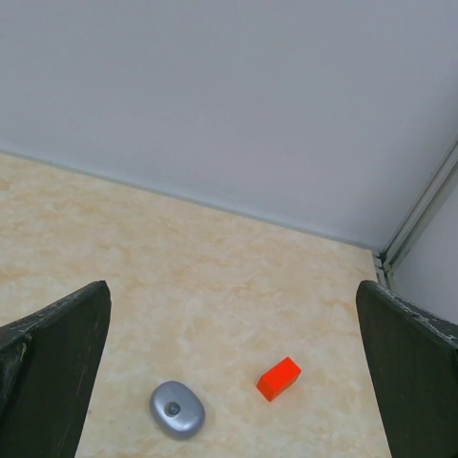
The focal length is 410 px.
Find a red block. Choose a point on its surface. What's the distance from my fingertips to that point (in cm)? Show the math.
Where the fingertips would meet: pixel (233, 288), depth: about 14.9 cm
Red block: pixel (279, 377), depth: about 49.4 cm
Forward = object depth - fingertip depth = 49.4 - 14.9 = 34.5 cm
Right of the fingertips: about 4.5 cm
Down from the fingertips: about 15.4 cm
Straight-line distance = sqrt(forward^2 + right^2 + down^2) = sqrt(34.5^2 + 4.5^2 + 15.4^2) = 38.0 cm
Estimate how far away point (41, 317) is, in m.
0.103
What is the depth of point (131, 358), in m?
0.490
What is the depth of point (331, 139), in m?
0.684
